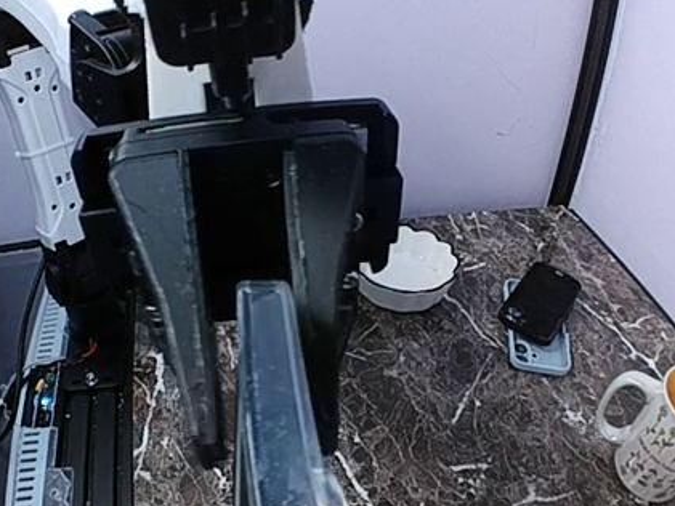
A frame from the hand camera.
Seen from the camera, the surface at (127, 106) lies at a depth of 245 mm.
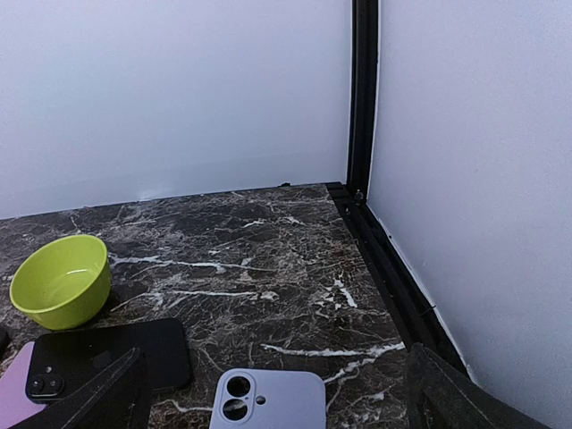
Seen from the camera, the surface at (270, 227) lies at a depth of 377 mm.
